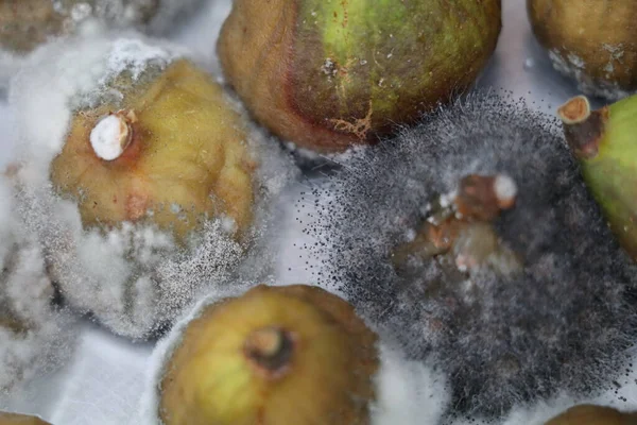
Do you know how wide the yellow fig seen at (159, 155) is in cm? Digits only.

3.5

Please tell me the depth of the yellow fig seen at (159, 155) as seen from the camera. (in cm) Digits only.

21.1

